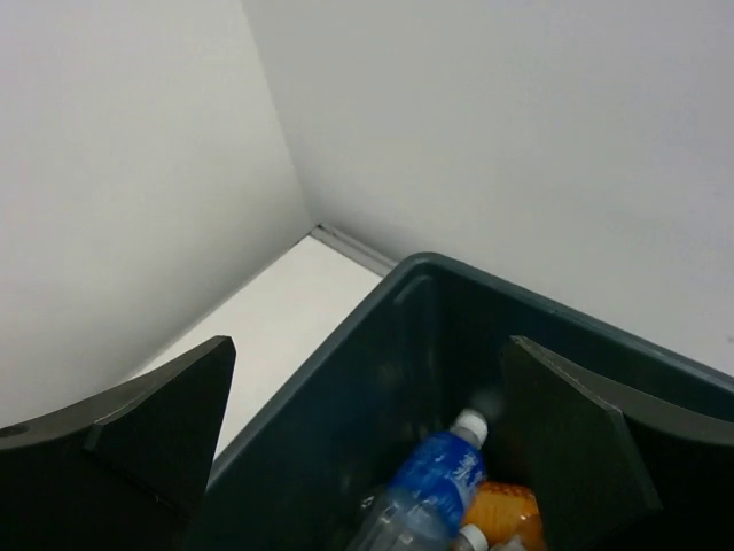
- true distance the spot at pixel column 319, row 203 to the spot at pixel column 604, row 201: 58.4cm
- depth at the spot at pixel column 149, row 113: 67.9cm
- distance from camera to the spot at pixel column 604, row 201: 47.1cm
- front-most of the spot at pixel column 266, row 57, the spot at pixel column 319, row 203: The spot at pixel column 266, row 57
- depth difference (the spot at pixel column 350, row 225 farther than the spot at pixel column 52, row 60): 32.6cm
